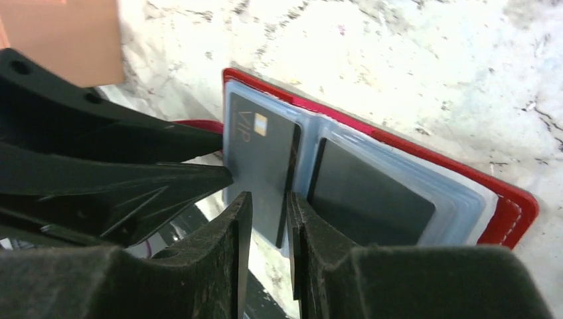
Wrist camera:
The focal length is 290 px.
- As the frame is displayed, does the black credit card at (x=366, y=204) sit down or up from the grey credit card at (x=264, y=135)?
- Down.
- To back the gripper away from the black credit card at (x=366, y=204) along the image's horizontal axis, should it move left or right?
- Left.
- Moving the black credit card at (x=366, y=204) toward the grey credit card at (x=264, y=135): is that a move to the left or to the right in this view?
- Left.
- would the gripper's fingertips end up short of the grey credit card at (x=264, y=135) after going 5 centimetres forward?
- Nope.
